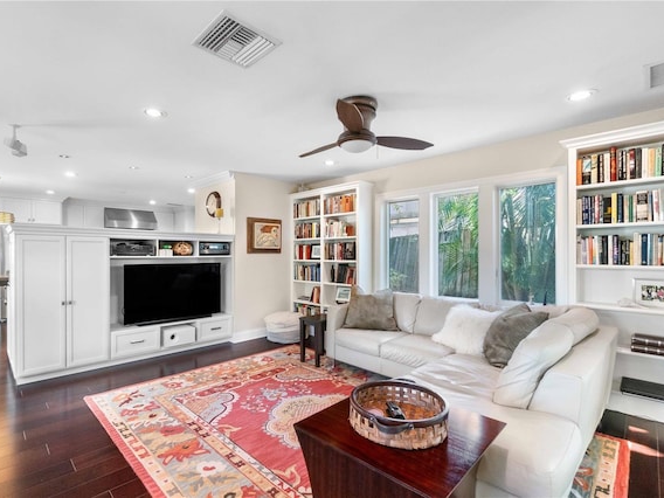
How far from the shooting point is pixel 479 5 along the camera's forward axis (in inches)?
64.1

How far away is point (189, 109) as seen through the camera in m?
2.72

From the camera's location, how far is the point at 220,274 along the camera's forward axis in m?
5.00

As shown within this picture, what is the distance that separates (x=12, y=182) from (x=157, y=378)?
173 inches

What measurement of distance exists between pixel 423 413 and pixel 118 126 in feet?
11.0

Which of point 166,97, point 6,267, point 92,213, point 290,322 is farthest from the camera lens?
point 92,213

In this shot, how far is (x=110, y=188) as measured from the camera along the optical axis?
6.07 metres

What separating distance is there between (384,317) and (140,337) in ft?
9.51

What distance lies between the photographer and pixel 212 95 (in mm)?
2491

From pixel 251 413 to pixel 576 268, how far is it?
3019 millimetres

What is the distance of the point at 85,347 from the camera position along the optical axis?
3720mm

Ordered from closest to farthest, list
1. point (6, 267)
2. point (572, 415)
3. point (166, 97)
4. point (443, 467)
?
1. point (443, 467)
2. point (572, 415)
3. point (166, 97)
4. point (6, 267)

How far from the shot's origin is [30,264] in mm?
3376

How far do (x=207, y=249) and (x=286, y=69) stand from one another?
123 inches

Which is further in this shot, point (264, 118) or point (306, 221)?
point (306, 221)

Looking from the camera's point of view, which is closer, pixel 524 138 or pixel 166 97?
pixel 166 97

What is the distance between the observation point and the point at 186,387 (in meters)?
3.26

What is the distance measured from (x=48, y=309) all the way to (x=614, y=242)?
17.4 ft

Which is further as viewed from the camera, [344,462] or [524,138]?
[524,138]

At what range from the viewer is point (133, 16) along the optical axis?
1.65 m

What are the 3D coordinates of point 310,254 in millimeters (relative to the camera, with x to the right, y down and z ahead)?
(-346, 83, 5394)

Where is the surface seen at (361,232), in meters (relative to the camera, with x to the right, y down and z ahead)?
(0.39, -0.23, 4.64)

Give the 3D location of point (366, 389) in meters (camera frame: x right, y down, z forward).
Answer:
(0.16, 0.66, 1.63)
